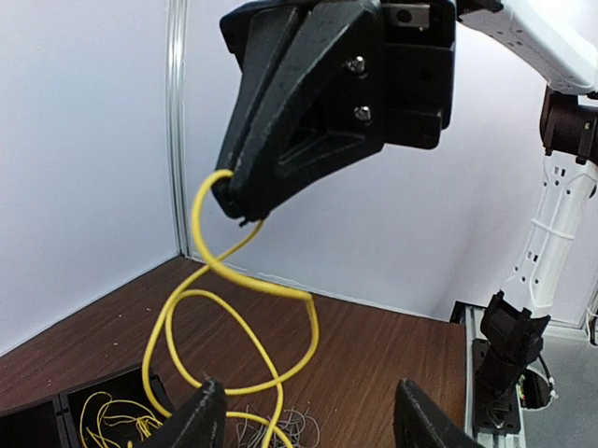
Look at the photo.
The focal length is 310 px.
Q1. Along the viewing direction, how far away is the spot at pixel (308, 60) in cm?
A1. From the look of it, the spot at pixel (308, 60) is 8.3 centimeters from the camera.

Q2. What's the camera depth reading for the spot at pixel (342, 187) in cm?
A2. The camera is separated from the spot at pixel (342, 187) by 61.0 centimeters.

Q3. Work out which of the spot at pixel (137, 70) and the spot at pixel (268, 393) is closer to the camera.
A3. Between the spot at pixel (137, 70) and the spot at pixel (268, 393), the one more in the foreground is the spot at pixel (268, 393).

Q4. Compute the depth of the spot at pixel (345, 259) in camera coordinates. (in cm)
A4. From the look of it, the spot at pixel (345, 259) is 65.5 centimeters from the camera.

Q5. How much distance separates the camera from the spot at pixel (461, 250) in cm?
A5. In camera coordinates, the spot at pixel (461, 250) has a depth of 55.1 centimeters.

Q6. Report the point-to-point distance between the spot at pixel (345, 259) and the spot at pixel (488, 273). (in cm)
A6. The spot at pixel (488, 273) lies at a distance from the spot at pixel (345, 259) of about 29.7 centimeters.

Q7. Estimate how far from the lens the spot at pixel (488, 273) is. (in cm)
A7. The range from the camera to the spot at pixel (488, 273) is 54.3 centimeters.

